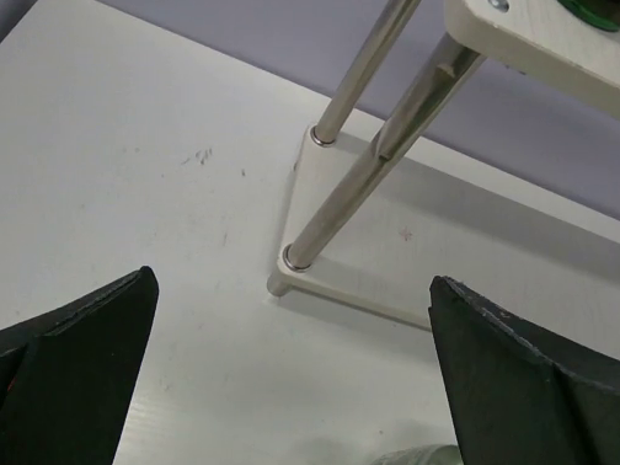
Operator: How much more distant than the spot at [380, 165] is the spot at [133, 425]? Reply in plain English.
Robot: Something like 7.5 centimetres.
Operator: If I'm looking through this camera, how far away is the spot at [336, 175]? Reply in plain English.
Robot: Estimated at 51.9 centimetres.
Operator: Camera-wise, the spot at [236, 417] or the spot at [463, 198], which is closer? Reply in plain English.
Robot: The spot at [236, 417], I think.
Operator: Along the viewing direction, how far away is the spot at [213, 75]? Reply in plain English.
Robot: 61.2 centimetres.
Operator: Q: distance between the spot at [213, 75] and the spot at [265, 138]? Reply in plain English.
Robot: ~11.0 centimetres
Operator: How far off is the spot at [336, 175] from the spot at [463, 198]? Reply in plain English.
Robot: ~16.5 centimetres
